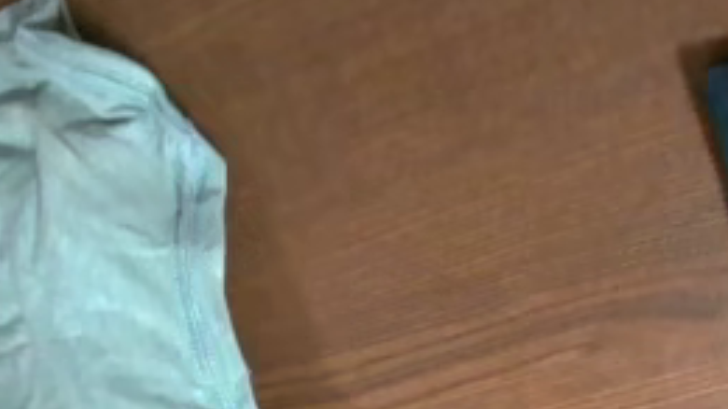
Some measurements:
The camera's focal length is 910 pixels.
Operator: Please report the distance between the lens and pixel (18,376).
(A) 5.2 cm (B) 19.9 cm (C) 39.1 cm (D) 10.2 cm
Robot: (C)
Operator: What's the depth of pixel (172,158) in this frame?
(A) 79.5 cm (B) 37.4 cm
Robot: (B)
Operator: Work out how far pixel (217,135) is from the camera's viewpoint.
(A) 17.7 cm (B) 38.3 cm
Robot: (B)
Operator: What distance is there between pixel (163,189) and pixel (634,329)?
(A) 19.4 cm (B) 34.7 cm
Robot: (A)
